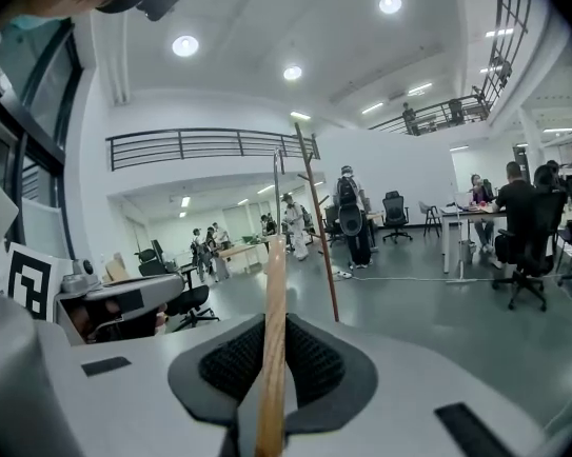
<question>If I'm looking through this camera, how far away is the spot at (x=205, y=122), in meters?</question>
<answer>I'd estimate 3.651 meters.</answer>
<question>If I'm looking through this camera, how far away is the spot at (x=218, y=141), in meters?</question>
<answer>I'd estimate 3.842 meters.</answer>
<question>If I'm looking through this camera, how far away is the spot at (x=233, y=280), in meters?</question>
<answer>I'd estimate 3.746 meters.</answer>
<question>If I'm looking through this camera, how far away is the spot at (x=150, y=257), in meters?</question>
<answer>I'd estimate 1.651 meters.</answer>
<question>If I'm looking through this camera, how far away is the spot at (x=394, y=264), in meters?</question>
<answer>I'd estimate 2.412 meters.</answer>
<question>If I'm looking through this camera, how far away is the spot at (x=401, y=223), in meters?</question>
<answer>I'd estimate 3.429 meters.</answer>
